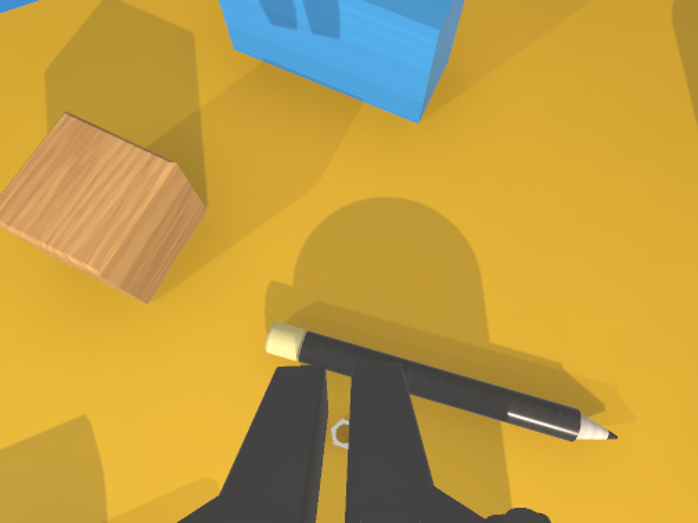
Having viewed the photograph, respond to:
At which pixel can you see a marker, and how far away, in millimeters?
(439, 385), 198 millimeters

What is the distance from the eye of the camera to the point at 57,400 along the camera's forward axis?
209mm

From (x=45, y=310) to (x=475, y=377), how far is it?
175 millimetres

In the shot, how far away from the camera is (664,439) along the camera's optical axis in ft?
0.67

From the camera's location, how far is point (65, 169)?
187 mm

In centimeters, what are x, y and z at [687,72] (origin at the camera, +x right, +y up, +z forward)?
(16.8, 9.4, 25.4)

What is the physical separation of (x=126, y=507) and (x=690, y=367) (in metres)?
0.23

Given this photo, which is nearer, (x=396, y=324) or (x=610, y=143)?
(x=396, y=324)

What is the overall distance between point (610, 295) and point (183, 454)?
18.3 cm

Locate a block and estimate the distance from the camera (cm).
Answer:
(101, 206), 18.3 cm

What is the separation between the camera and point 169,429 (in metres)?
0.21

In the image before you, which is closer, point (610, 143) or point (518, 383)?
point (518, 383)

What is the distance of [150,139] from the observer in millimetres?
242

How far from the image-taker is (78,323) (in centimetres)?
21.8

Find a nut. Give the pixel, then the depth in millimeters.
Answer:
(334,433), 200 millimeters

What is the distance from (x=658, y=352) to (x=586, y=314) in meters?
0.03

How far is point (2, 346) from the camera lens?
21.5 cm

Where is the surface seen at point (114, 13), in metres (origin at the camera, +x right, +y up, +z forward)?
(-0.114, 0.122, 0.263)

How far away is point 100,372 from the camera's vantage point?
21.2 centimetres
